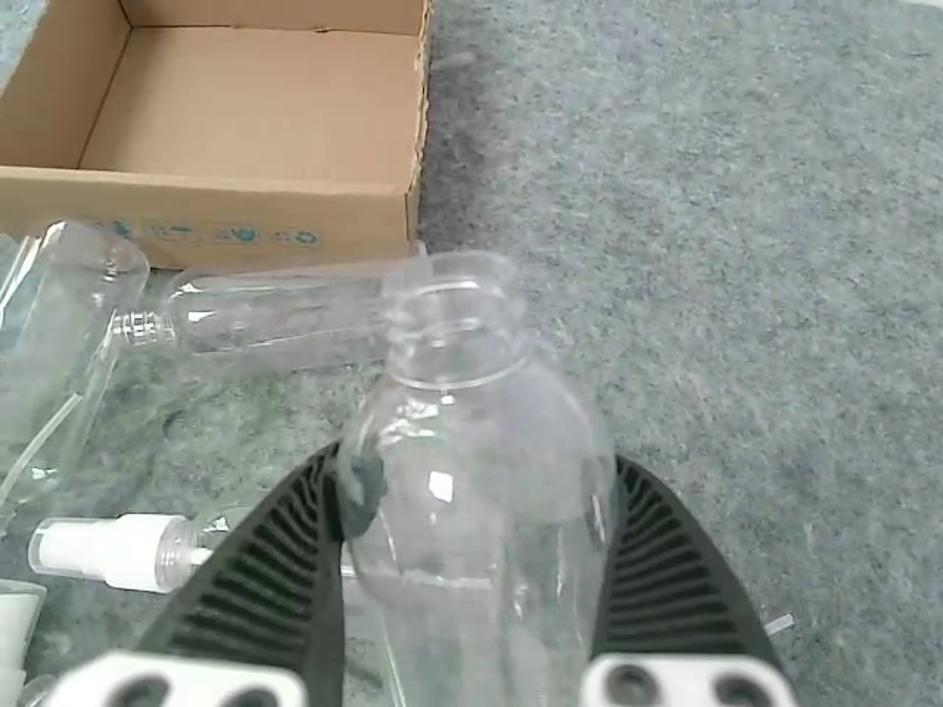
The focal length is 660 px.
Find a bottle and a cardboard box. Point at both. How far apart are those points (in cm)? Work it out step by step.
Bottle: pixel (476, 460), depth ~ 12.0 cm
Cardboard box: pixel (221, 131), depth ~ 31.7 cm
Difference in the image plane ~ 17.6 cm
Depth difference = 31.7 - 12.0 = 19.7 cm
Straight-line distance = sqrt(difference in the image plane**2 + depth difference**2) = sqrt(17.6**2 + 19.7**2) = 26.4 cm
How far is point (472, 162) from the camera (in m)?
0.310
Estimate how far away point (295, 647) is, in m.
0.083
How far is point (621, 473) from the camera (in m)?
0.122
